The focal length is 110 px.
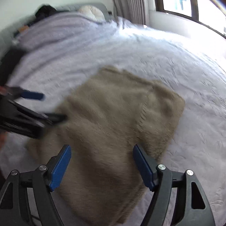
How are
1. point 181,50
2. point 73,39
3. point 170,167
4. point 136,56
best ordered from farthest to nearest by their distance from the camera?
point 73,39 → point 181,50 → point 136,56 → point 170,167

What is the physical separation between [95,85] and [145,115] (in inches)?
4.73

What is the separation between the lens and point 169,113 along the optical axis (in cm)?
15.6

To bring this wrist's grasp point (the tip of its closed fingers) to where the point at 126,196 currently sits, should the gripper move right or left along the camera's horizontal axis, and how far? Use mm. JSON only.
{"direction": "right", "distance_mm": 31}

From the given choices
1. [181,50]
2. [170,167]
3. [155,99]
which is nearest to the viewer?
[170,167]

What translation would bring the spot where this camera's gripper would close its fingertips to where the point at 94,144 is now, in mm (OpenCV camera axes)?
(-11, -2, 9)

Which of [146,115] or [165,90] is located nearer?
[146,115]

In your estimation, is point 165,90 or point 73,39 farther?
point 73,39

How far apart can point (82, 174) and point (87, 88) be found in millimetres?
165

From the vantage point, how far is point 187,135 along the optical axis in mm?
165

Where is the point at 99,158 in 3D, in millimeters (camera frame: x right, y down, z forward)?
(-17, 56, 123)

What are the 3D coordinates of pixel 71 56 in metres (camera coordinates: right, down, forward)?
(-0.198, -0.284, 0.455)

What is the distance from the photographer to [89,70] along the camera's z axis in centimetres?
34.0

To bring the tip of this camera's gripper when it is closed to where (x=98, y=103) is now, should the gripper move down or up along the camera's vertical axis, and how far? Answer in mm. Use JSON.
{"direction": "up", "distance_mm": 59}

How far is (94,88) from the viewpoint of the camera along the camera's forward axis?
0.213 m

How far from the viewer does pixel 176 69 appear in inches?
12.34

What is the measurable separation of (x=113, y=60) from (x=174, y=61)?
0.846 feet

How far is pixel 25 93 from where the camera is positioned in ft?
0.497

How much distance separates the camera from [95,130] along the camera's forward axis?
0.492ft

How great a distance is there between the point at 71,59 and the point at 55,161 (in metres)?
0.483

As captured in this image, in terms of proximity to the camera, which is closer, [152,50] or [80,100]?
[80,100]

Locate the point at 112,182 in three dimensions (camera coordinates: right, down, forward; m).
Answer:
(0.001, 0.082, 0.108)

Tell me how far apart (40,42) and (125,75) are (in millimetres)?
643

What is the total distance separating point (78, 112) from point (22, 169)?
0.557 ft

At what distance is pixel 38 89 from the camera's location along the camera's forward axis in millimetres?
301

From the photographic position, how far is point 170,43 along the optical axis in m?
0.554

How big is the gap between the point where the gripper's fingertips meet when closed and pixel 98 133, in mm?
26
